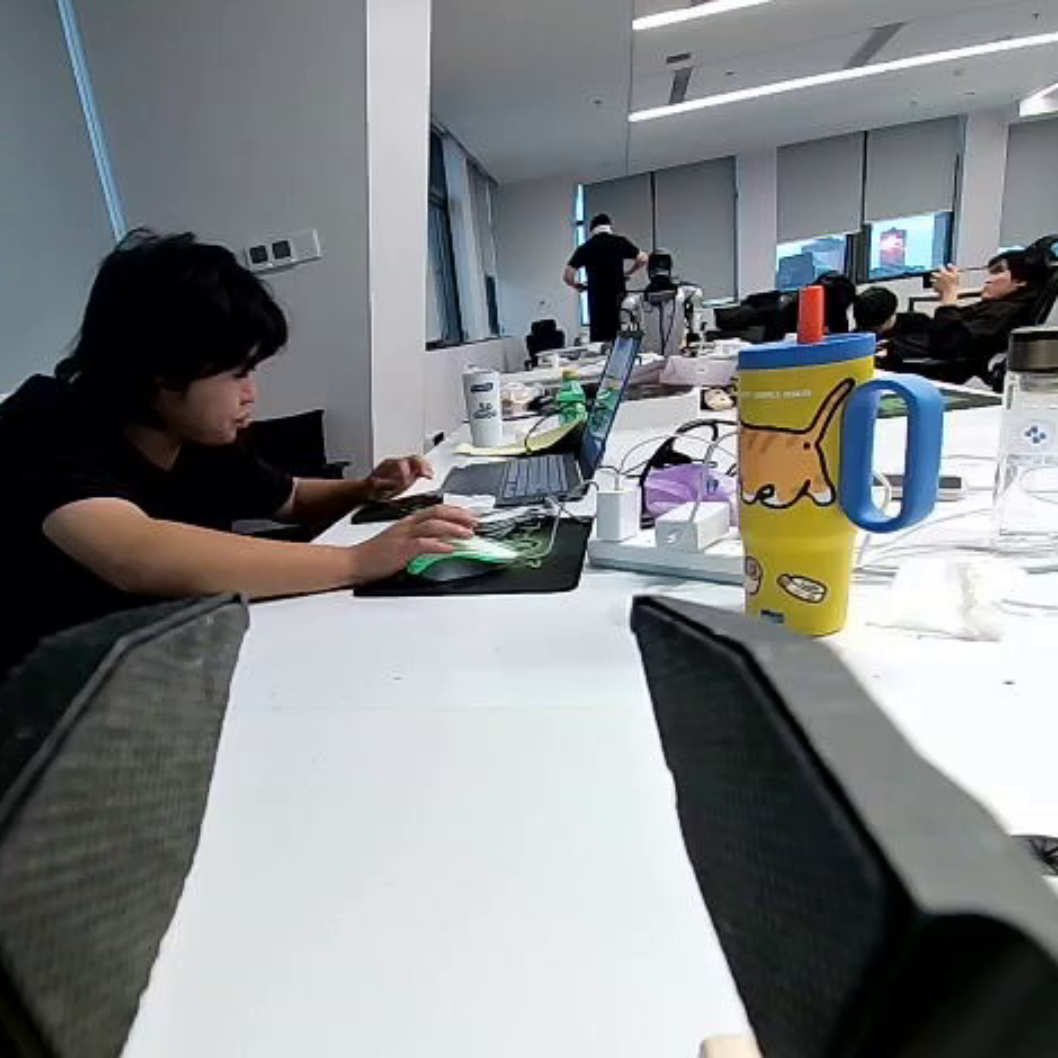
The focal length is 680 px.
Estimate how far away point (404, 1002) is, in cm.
26.3
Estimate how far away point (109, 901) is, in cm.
6.4
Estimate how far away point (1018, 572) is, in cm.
52.3
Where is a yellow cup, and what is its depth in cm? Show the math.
Location: (809, 399)
Edge pixels: (840, 336), (840, 629)
Size in pixels = 629 - 336 = 293 px
Actual size ≈ 20.8 cm
Depth = focal length × actual size / size in pixels = 680 × 20.8 / 293 = 48.3 cm
